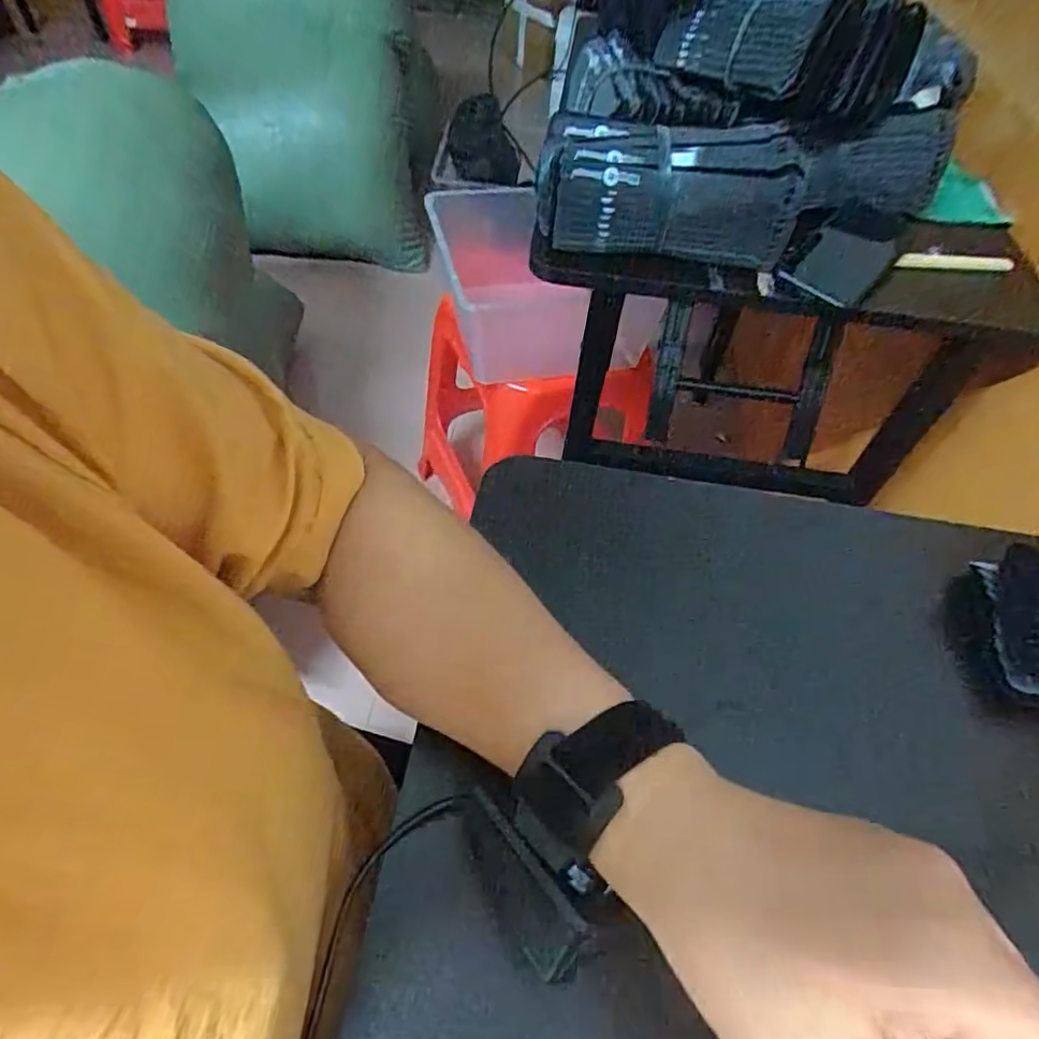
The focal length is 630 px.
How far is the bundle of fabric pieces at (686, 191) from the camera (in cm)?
56.7
